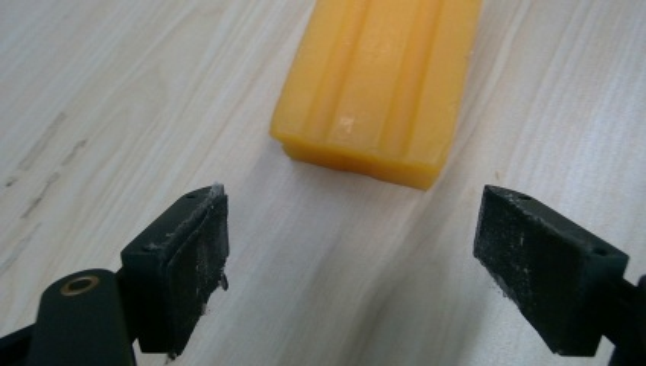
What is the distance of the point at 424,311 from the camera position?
133mm

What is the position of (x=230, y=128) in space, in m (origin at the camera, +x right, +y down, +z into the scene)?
(-0.048, -0.028, 0.173)

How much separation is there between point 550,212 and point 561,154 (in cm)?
8.4

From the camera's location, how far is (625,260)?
61 millimetres

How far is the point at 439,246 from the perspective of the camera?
5.49 inches

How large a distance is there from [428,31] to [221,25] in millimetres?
125

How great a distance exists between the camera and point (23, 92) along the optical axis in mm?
206

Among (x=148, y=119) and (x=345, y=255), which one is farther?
(x=148, y=119)

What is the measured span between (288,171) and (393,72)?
0.216ft

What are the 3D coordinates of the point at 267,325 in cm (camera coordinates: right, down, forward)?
(-2.4, 6.1, 14.1)

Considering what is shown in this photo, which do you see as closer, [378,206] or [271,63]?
[378,206]

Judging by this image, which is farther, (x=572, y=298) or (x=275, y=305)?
(x=275, y=305)

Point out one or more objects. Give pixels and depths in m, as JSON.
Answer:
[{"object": "wooden table", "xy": [115, 92], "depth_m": 0.194}, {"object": "orange block", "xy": [381, 84], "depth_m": 0.130}]

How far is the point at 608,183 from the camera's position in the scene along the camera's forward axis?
0.446 ft

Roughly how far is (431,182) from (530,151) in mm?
50

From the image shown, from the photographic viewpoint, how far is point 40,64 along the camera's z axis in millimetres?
211

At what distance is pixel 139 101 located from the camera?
0.189 metres

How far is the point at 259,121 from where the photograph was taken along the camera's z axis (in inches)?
6.76
